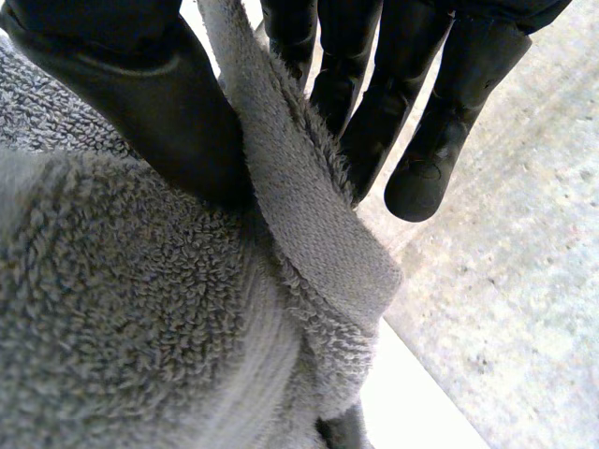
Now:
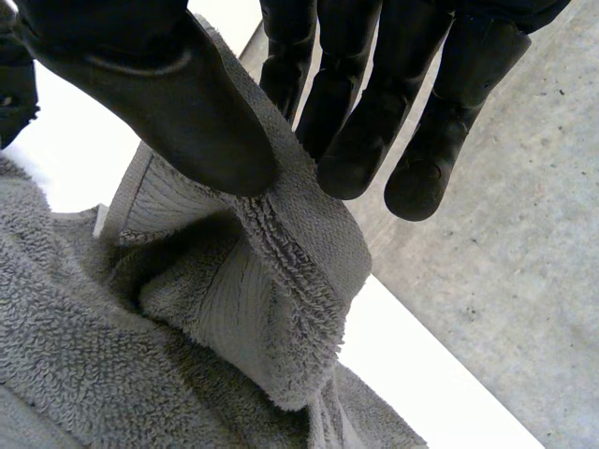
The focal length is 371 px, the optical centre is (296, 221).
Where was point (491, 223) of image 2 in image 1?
[514, 263]
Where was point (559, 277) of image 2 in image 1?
[590, 336]
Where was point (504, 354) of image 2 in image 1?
[516, 416]
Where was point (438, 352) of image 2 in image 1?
[441, 405]
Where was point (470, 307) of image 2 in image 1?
[481, 356]
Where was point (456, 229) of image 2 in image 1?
[471, 266]
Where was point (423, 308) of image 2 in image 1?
[427, 350]
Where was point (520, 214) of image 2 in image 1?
[549, 257]
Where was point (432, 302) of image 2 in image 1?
[438, 345]
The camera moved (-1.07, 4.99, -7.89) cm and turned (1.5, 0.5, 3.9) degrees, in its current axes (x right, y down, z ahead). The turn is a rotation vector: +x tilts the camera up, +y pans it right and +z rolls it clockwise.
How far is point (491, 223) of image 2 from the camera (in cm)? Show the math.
Same point in image 1: (514, 263)
Lens distortion: small
Corrected for the turn = (514, 263) rotated by (-1.5, -0.5, -3.9) degrees = (513, 258)
Disparity in y = 258 - 223 = 35 px
Pixels from centre = 258 - 221 = 37 px
Depth = (focal length · move down - pixels from centre · move ahead) / disparity = (371 · 4.99 - 37 · (-7.89)) / 35 = (1851.29 - (-291.93)) / 35 = 2143.22 / 35 = 61.2 cm
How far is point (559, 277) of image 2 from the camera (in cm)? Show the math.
Same point in image 1: (590, 336)
Lens distortion: small
Corrected for the turn = (590, 336) rotated by (-1.5, -0.5, -3.9) degrees = (594, 326)
Disparity in y = 326 - 277 = 49 px
Pixels from centre = 326 - 221 = 105 px
Depth = (focal length · move down - pixels from centre · move ahead) / disparity = (371 · 4.99 - 105 · (-7.89)) / 49 = (1851.29 - (-828.45)) / 49 = 2679.74 / 49 = 54.7 cm
